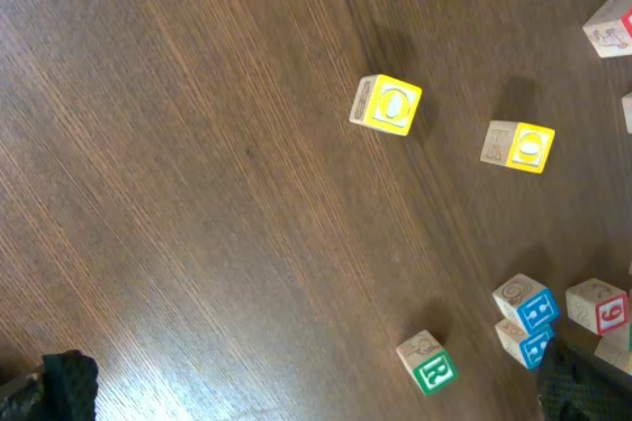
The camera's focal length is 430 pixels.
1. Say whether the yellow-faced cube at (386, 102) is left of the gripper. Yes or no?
No.
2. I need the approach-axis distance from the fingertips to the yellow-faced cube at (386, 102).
~0.193m.
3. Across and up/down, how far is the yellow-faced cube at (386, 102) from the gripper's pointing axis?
Right: 0.050m / up: 0.025m.
